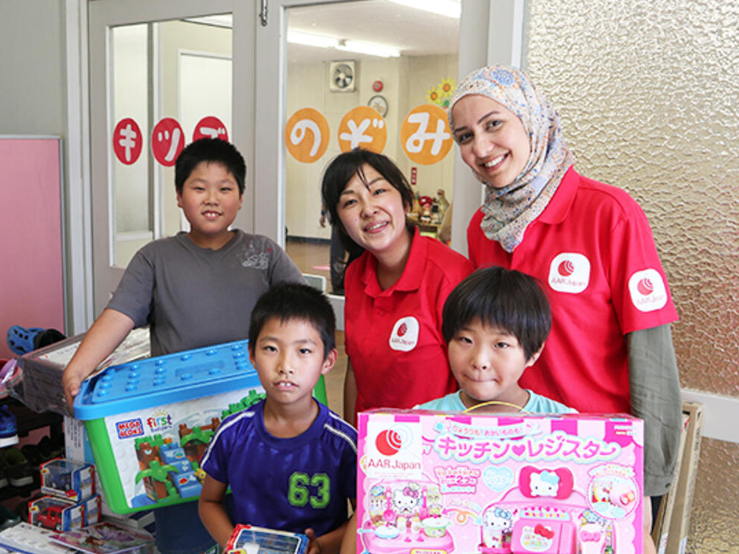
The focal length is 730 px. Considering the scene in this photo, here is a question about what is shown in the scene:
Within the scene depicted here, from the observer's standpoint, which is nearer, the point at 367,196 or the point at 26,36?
the point at 367,196

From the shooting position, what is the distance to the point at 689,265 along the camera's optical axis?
1.86m

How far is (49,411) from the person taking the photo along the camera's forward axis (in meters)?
2.60

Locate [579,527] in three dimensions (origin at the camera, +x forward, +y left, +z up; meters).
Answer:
(0.90, -0.26, -0.31)

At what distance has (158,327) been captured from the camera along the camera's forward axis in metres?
1.76

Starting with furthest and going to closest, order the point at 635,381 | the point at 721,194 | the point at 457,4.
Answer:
the point at 457,4 > the point at 721,194 > the point at 635,381

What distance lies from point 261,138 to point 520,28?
1020 mm

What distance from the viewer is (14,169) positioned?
3038 mm

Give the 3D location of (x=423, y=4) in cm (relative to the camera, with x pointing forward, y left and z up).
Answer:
(224, -16, 83)

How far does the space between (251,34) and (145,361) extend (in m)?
1.49

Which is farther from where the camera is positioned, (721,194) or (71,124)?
(71,124)

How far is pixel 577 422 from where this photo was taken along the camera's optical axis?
93cm

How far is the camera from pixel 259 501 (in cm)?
129

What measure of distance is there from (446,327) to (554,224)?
30cm

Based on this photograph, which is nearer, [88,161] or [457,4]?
[457,4]

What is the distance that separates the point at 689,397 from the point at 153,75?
2.28 metres

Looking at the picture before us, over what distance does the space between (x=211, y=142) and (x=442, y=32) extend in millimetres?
854

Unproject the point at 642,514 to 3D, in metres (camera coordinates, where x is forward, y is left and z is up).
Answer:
(0.91, -0.34, -0.30)

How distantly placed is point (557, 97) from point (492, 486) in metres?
1.37

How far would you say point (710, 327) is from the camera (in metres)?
1.85

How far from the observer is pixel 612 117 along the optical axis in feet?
6.32

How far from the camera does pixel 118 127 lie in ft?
10.1

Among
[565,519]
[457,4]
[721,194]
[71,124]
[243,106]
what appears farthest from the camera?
[71,124]
